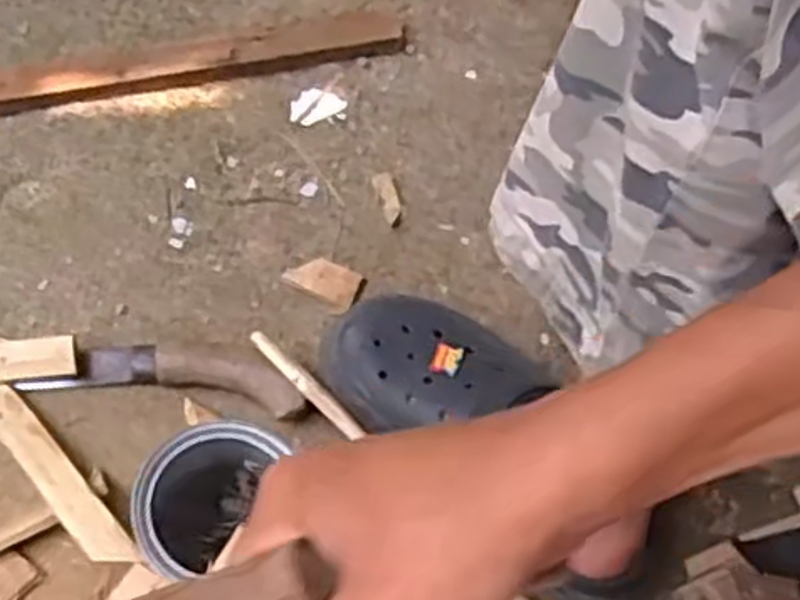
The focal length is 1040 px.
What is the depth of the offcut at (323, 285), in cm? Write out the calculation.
Opposite edges: (286, 270), (351, 305)
True span ≈ 5.7 cm
Span in pixels = √((351 - 286)² + (305 - 270)²) = 74 px
Distance from the camera = focal length · true span / span in pixels = 1040 · 5.7 / 74 = 80.1 cm
